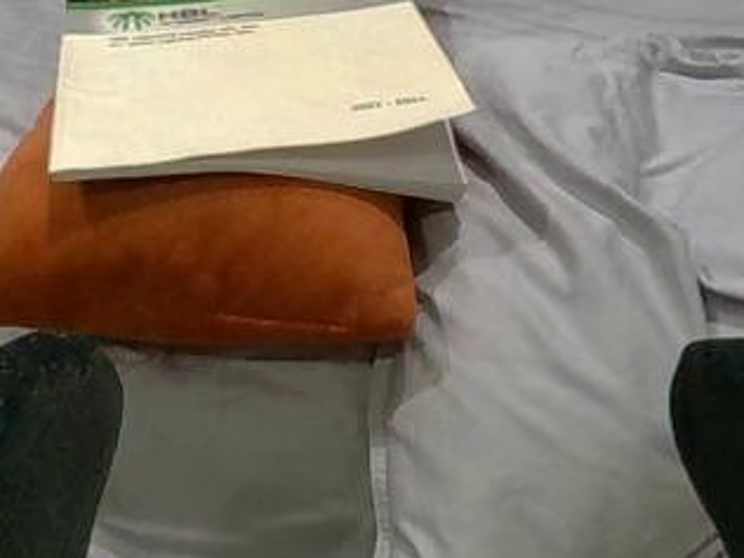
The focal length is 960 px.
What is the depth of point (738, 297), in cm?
44.6
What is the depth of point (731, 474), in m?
0.09
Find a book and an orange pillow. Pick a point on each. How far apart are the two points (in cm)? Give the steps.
Book: pixel (257, 43), depth ≈ 53.6 cm
Orange pillow: pixel (194, 257), depth ≈ 44.9 cm
Gap in the image plane ≈ 12.6 cm
Depth gap = 53.6 - 44.9 = 8.7 cm
Straight-line distance = √(gap in the image plane² + depth gap²) = √(12.6² + 8.7²) = 15.3 cm
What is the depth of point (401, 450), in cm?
46.9
